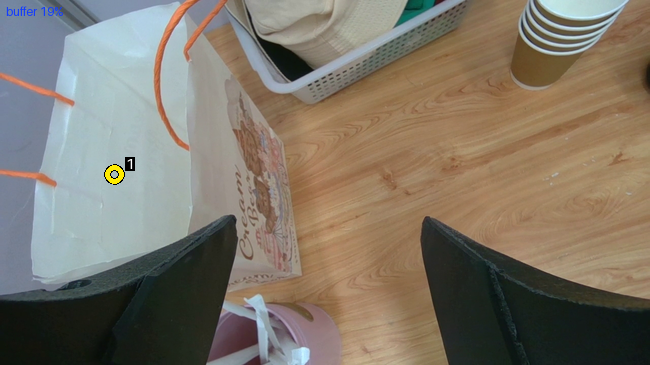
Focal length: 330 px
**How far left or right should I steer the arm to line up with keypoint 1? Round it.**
20 cm to the left, roughly.

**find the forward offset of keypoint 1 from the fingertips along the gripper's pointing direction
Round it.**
Something like 12 cm.

